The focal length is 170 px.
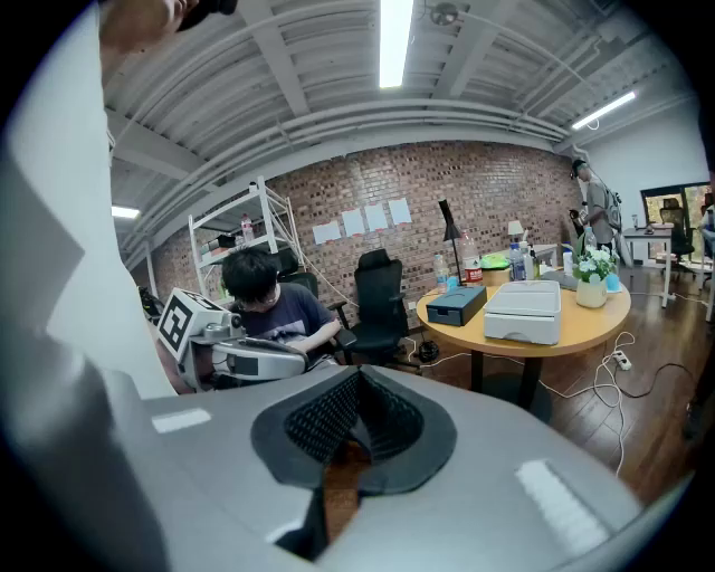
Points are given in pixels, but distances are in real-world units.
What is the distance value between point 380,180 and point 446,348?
191.4 cm

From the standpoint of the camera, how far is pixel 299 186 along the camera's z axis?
1.761m

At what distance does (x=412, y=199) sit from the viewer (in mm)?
1756

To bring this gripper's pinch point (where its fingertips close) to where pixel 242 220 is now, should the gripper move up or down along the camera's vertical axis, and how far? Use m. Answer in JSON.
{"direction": "up", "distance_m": 0.672}

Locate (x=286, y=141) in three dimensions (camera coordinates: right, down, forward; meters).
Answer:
(-0.781, -1.539, 1.383)

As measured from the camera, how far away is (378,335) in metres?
1.231

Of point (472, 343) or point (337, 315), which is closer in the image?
point (472, 343)

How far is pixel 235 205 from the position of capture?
1.231 m

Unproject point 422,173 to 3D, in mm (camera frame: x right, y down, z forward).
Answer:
(737, -1317, 1699)

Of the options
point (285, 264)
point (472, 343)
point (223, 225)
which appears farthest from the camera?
point (223, 225)

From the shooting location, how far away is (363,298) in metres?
1.637

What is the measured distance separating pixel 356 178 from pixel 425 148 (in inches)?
37.26

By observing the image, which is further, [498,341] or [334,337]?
[334,337]

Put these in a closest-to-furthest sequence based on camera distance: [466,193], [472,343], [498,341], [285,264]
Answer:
1. [498,341]
2. [472,343]
3. [285,264]
4. [466,193]

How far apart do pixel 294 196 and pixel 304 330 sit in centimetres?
170.0

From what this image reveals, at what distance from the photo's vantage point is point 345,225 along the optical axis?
182.2cm

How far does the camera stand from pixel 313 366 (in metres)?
0.697

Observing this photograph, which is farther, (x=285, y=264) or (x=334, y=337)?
(x=285, y=264)

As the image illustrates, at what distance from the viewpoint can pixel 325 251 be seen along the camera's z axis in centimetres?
187.2

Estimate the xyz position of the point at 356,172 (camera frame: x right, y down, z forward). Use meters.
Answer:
(-0.035, -1.303, 1.726)

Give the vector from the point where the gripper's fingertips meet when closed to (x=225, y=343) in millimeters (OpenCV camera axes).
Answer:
(-151, 15, 55)

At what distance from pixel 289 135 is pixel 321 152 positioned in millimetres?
433

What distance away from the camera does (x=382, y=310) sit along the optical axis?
1.506 m

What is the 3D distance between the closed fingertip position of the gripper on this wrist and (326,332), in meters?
0.710

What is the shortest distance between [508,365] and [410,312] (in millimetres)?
1174

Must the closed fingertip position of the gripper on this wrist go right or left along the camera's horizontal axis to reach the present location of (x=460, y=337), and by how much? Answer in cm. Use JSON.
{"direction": "right", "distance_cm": 30.2}

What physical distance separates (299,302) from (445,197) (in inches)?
77.27
